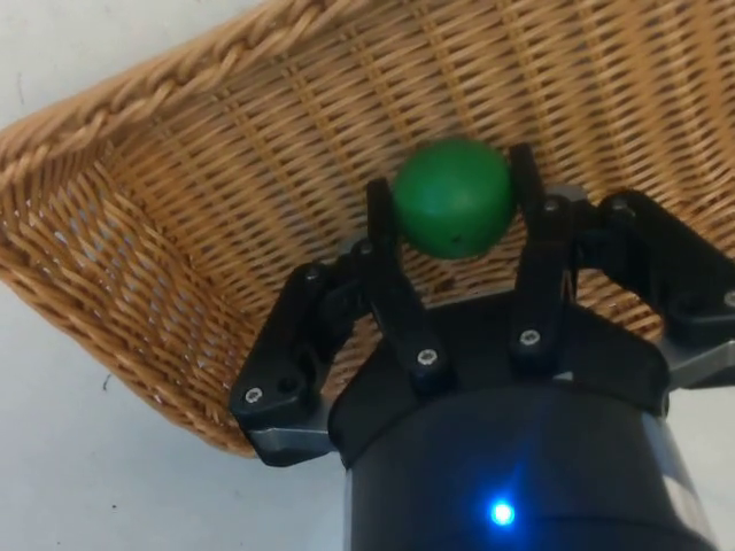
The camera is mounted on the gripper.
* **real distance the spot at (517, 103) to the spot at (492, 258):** 7.5 cm
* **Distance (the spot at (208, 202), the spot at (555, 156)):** 14.2 cm
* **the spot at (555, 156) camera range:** 27.8 cm
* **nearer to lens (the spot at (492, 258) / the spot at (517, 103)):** The spot at (517, 103)
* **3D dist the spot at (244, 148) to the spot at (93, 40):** 6.6 cm
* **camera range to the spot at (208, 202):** 28.9 cm
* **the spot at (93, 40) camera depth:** 26.0 cm
